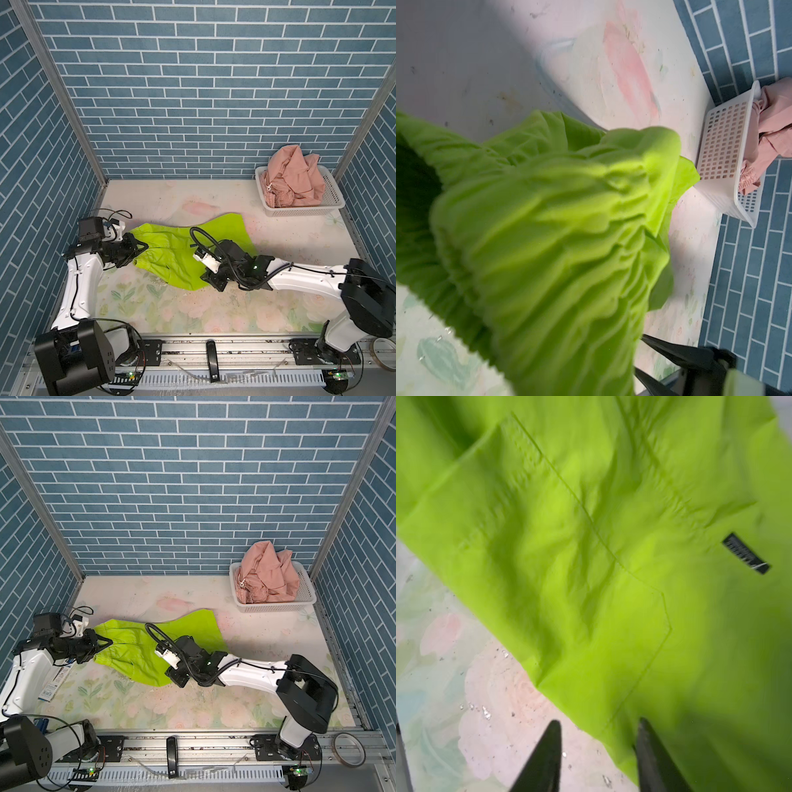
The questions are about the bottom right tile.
**Is the hem at 571,710 on the gripper's right or left side?**
Left, as far as I can tell.

**How far should the end effector advance along its axis to be level with the hem at 571,710?**
I'd say 43 mm.

